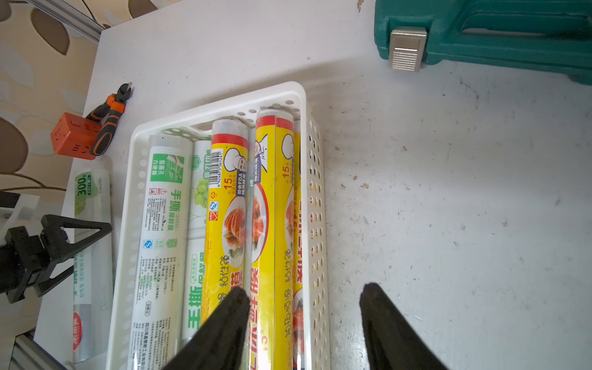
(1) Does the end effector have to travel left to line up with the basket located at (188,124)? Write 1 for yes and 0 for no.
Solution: 1
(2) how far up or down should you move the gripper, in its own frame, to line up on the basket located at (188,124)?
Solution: A correction of 1.4 inches up.
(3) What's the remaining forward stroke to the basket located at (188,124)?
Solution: 7.5 inches ahead.
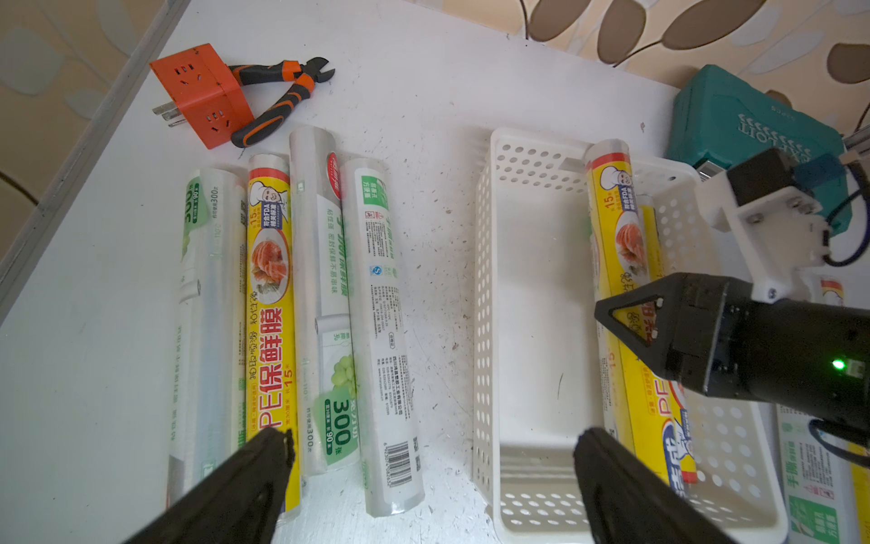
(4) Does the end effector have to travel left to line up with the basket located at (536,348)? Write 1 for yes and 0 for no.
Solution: 0
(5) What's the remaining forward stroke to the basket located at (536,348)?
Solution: 8.0 inches ahead.
